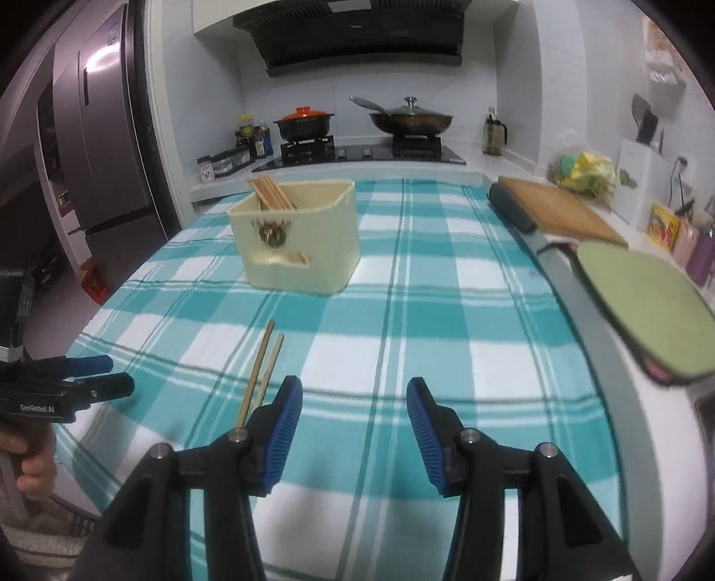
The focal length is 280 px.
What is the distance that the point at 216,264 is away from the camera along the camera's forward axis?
0.47 m

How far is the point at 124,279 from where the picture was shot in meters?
1.17

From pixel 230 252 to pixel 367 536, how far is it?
518 millimetres

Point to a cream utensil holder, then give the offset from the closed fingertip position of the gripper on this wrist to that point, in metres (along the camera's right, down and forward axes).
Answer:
[300,237], offset (-0.064, -0.122, 0.188)

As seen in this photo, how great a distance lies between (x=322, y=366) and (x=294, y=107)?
1.34 meters

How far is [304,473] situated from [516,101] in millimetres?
1255

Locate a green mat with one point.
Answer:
(644, 295)

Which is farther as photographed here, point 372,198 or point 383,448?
point 372,198

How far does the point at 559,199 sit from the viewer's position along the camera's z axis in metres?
0.45

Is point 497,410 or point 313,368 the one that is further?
point 313,368

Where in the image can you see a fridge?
(103, 148)

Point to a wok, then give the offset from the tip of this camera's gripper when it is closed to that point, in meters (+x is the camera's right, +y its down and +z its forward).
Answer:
(410, 119), offset (0.192, -0.672, 0.619)

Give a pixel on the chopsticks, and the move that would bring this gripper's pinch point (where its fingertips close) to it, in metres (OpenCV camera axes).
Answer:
[270,366], offset (-0.090, 0.025, 0.154)

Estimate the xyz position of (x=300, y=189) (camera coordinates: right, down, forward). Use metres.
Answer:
(-0.083, -0.191, 0.403)

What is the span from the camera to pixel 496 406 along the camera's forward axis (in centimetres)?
22.2

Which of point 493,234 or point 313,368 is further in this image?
point 493,234

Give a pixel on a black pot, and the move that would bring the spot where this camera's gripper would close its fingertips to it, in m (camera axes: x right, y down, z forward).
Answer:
(304,124), offset (-0.183, -0.733, 0.722)

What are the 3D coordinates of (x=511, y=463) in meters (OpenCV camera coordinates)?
(0.049, 0.048, 0.065)

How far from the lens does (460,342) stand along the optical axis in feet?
0.95

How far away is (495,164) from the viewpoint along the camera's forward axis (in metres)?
0.79

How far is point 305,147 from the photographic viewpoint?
94.5cm

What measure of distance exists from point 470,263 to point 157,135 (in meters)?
1.03

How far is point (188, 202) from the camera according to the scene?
850 millimetres
